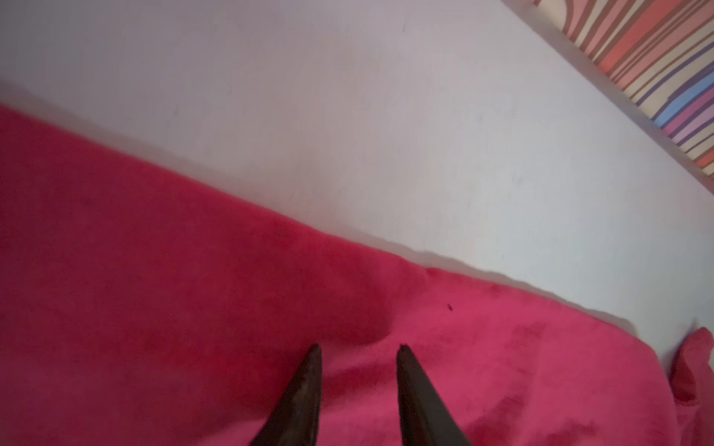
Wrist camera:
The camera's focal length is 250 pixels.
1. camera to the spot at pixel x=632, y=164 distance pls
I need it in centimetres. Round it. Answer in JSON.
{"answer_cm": 19}
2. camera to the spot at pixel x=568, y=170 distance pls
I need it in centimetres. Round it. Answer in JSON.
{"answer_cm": 16}
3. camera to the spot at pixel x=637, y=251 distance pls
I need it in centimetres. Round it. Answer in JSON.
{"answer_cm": 19}
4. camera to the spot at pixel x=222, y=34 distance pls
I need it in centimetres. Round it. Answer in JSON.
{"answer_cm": 8}
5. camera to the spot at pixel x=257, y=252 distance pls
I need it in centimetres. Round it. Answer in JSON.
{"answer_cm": 9}
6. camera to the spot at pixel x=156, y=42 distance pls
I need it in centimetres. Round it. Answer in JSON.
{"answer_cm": 8}
